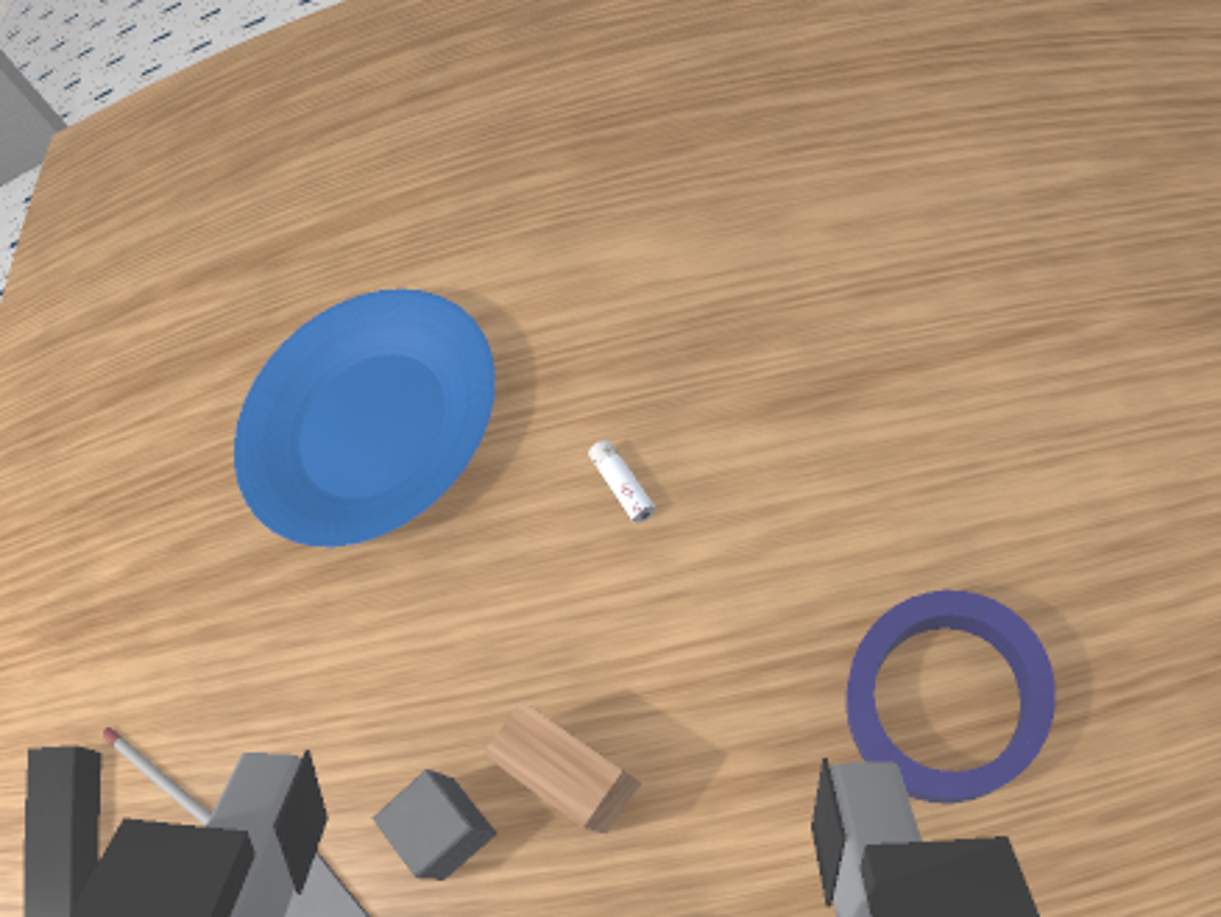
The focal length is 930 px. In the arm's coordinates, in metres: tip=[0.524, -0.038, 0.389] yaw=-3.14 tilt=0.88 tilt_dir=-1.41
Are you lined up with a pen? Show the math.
Pen: pixel (157, 776)
Where the gripper would land if lowered vertically: (726, 859)
Offset right in the picture ~ -0.337 m
Offset up in the picture ~ 0.035 m
Picture right, in the arm's axes = (cos(yaw), sin(yaw)) = (cos(-3.14), sin(-3.14)) = (-1.000, -0.002)
Picture up, in the arm's axes = (-sin(yaw), cos(yaw)) = (0.002, -1.000)
Move = offset right * picture right + offset up * picture up = -0.337 * (-1.000, -0.002) + 0.035 * (0.002, -1.000) = (0.337, -0.034) m
New position = tip + move = (0.524, -0.038) + (0.337, -0.034) = (0.861, -0.072) m
Distance to move = sqrt(0.337**2 + (-0.034)**2) = 0.339 m
Lined up (within 0.02 m)? 0.339 >= 0.02, so no
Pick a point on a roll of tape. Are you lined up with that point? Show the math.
Roll of tape: pixel (996, 634)
Where the gripper would land if lowered vertically: (726, 859)
Offset right in the picture ~ 0.137 m
Offset up in the picture ~ 0.102 m
Picture right, in the arm's axes = (cos(yaw), sin(yaw)) = (cos(-3.14), sin(-3.14)) = (-1.000, -0.002)
Picture up, in the arm's axes = (-sin(yaw), cos(yaw)) = (0.002, -1.000)
Move = offset right * picture right + offset up * picture up = 0.137 * (-1.000, -0.002) + 0.102 * (0.002, -1.000) = (-0.137, -0.102) m
New position = tip + move = (0.524, -0.038) + (-0.137, -0.102) = (0.387, -0.140) m
Distance to move = sqrt((-0.137)**2 + (-0.102)**2) = 0.171 m
Lined up (within 0.02 m)? 0.171 >= 0.02, so no
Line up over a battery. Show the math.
Battery: pixel (623, 480)
Where the gripper would land if lowered vertically: (726, 859)
Offset right in the picture ~ -0.051 m
Offset up in the picture ~ 0.199 m
Picture right, in the arm's axes = (cos(yaw), sin(yaw)) = (cos(-3.14), sin(-3.14)) = (-1.000, -0.002)
Picture up, in the arm's axes = (-sin(yaw), cos(yaw)) = (0.002, -1.000)
Move = offset right * picture right + offset up * picture up = -0.051 * (-1.000, -0.002) + 0.199 * (0.002, -1.000) = (0.051, -0.199) m
New position = tip + move = (0.524, -0.038) + (0.051, -0.199) = (0.575, -0.237) m
Distance to move = sqrt(0.051**2 + (-0.199)**2) = 0.205 m
Lined up to begin with (within 0.02 m)? 0.205 >= 0.02, so no
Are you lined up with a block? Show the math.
Block: pixel (561, 770)
Where the gripper would land if lowered vertically: (726, 859)
Offset right in the picture ~ -0.070 m
Offset up in the picture ~ 0.039 m
Picture right, in the arm's axes = (cos(yaw), sin(yaw)) = (cos(-3.14), sin(-3.14)) = (-1.000, -0.002)
Picture up, in the arm's axes = (-sin(yaw), cos(yaw)) = (0.002, -1.000)
Move = offset right * picture right + offset up * picture up = -0.070 * (-1.000, -0.002) + 0.039 * (0.002, -1.000) = (0.070, -0.039) m
New position = tip + move = (0.524, -0.038) + (0.070, -0.039) = (0.594, -0.077) m
Distance to move = sqrt(0.070**2 + (-0.039)**2) = 0.080 m
Lined up (within 0.02 m)? 0.080 >= 0.02, so no
